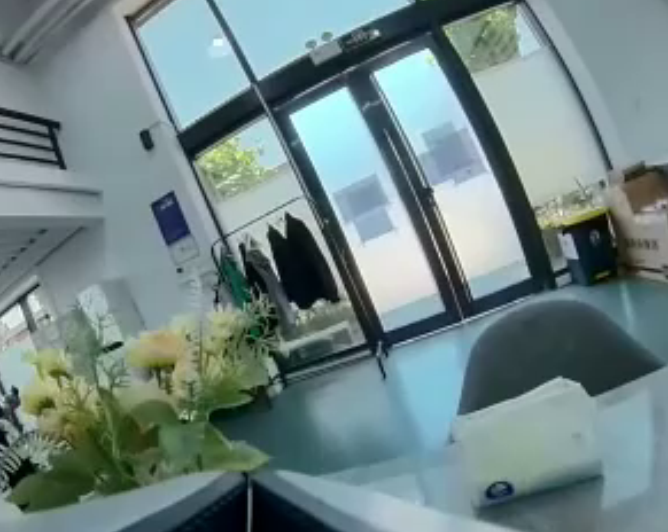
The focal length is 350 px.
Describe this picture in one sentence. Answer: A tilted view across a table with a pack of tissues and yellowish flowers, looking toward a dark chair, a clothes rack and tall glass doors in a bright room.
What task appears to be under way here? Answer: No clear task can be made out, as the gripper isn't visibly holding anything and is just facing the room over a table.
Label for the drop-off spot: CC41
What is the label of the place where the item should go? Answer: It's CC41.
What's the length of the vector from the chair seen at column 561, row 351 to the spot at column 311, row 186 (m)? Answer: 2.88 m
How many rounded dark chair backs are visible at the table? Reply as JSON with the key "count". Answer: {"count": 1}
